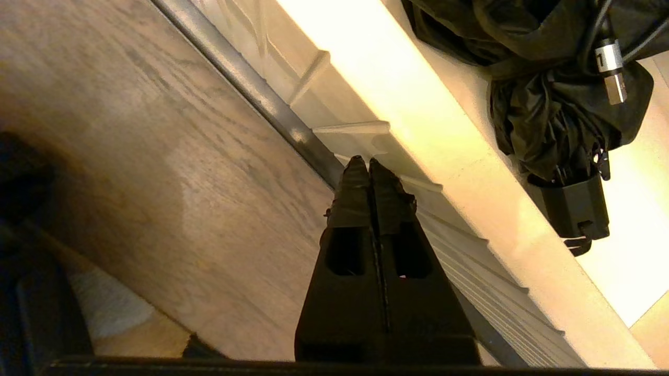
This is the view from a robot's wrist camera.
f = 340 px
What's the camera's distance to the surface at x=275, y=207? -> 0.496 m.
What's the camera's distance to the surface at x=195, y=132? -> 0.460 m.
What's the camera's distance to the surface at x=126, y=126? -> 0.442 m.
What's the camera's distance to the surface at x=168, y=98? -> 0.448 m.
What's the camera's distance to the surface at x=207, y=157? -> 0.468 m.
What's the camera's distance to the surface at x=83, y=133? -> 0.433 m.
